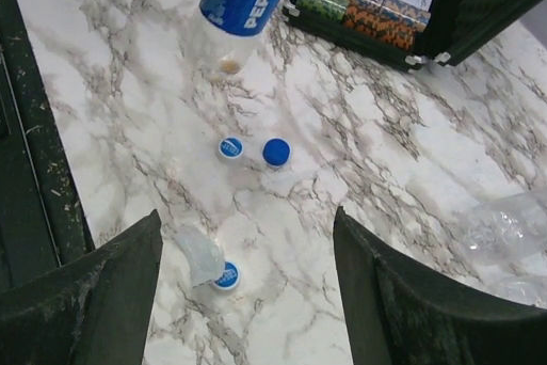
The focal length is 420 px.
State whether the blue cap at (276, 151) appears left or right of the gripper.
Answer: right
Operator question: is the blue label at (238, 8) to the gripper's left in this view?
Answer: yes
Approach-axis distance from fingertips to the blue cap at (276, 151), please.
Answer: ~241 millimeters
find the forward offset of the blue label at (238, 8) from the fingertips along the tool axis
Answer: ~245 millimeters
